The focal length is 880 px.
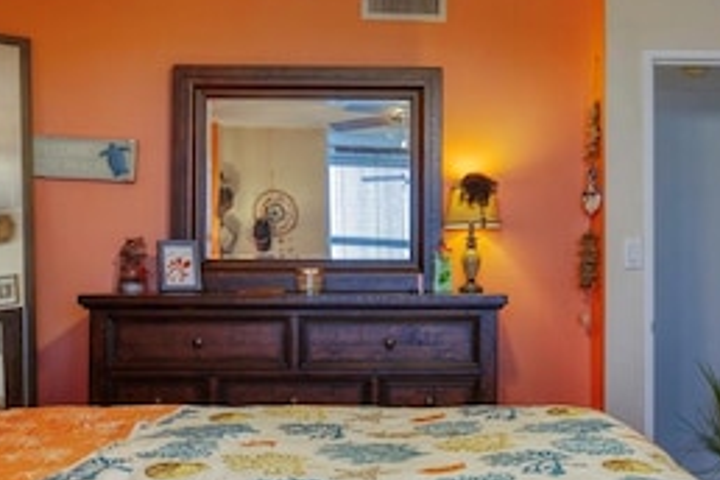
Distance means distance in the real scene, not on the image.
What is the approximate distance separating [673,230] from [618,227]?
1.22 meters

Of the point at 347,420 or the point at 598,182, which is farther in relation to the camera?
the point at 598,182

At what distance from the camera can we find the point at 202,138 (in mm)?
3788

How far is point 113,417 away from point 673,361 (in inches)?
125

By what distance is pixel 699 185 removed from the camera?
4500 millimetres

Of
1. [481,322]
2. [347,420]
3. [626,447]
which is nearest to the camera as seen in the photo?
[626,447]

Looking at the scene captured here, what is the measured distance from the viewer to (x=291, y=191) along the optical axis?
3.77 meters

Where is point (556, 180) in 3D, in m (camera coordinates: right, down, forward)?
(0.85, -0.26, 3.74)

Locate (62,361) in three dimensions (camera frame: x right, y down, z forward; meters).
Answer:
(-1.22, 0.51, 3.82)

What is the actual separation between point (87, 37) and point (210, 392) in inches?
63.2

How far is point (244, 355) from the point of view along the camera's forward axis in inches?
131

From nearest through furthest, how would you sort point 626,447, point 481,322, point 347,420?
point 626,447 < point 347,420 < point 481,322

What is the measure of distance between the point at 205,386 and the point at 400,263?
946mm

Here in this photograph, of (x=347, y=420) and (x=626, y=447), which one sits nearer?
(x=626, y=447)

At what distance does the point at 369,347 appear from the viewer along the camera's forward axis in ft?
10.8

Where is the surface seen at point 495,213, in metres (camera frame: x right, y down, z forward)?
(0.58, -0.11, 3.69)

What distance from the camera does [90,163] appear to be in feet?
12.5

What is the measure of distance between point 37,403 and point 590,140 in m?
2.55

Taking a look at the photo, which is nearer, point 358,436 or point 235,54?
point 358,436

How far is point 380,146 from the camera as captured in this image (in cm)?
375

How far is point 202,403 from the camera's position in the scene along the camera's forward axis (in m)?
3.32

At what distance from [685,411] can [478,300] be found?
6.39 ft

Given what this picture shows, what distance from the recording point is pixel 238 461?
181 centimetres
